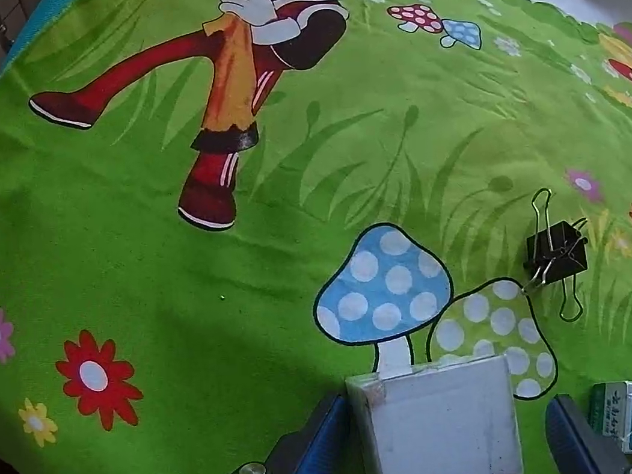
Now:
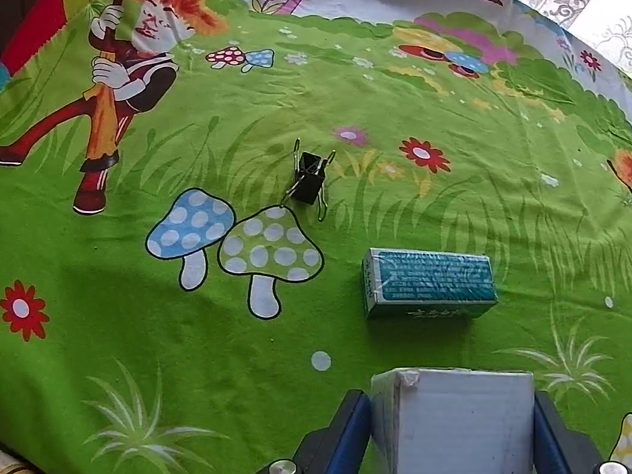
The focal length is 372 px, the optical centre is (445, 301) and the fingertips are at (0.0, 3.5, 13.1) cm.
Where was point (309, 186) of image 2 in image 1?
[561, 268]
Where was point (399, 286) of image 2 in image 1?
out of view
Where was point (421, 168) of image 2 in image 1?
out of view
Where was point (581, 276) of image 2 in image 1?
out of view
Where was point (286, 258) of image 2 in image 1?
[517, 363]
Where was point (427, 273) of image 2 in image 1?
out of view
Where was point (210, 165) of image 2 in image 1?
[413, 189]
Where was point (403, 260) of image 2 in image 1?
out of view
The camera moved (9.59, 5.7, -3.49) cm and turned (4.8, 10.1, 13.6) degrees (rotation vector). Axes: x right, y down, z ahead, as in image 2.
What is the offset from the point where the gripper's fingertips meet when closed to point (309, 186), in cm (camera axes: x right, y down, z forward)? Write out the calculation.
Match in image 1: (561, 268)
Lens distortion: too large to triangulate
Estimated depth: about 19.5 cm
Right of the camera: about -7.8 cm
Down from the camera: about -6.6 cm
From the fingertips = (right, down, depth) - fingertips = (-7.8, -6.6, 19.5) - (0.0, 3.5, 13.1) = (-7.8, -10.1, 6.4) cm
If I closed now, would that point be between the fingertips? no
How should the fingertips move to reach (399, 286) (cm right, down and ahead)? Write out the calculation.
Match in image 1: out of view, so can't triangulate
Estimated depth: about 18.1 cm
Right of the camera = (x - centre x) * depth / focal length = (399 - 445) * 18.1 / 372 = -2.2 cm
Down from the camera = (y - centre y) * depth / focal length = (286 - 301) * 18.1 / 372 = -0.7 cm
From the fingertips = (right, down, depth) - fingertips = (-2.2, -0.7, 18.1) - (0.0, 3.5, 13.1) = (-2.2, -4.2, 5.0) cm
If I closed now, would that point be between the fingertips? no
